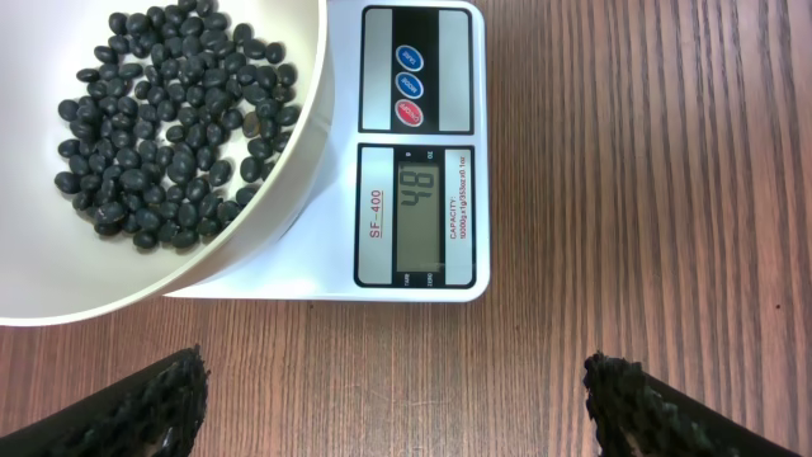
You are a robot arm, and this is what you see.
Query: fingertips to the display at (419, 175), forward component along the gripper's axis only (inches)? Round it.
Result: ~5 inches
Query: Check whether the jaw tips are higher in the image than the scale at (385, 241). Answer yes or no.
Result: no
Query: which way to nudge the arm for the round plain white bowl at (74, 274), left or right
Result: left
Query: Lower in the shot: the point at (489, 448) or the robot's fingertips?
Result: the point at (489, 448)
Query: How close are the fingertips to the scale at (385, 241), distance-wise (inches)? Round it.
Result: ~4 inches
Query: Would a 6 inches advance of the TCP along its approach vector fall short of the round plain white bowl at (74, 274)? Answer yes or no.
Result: no
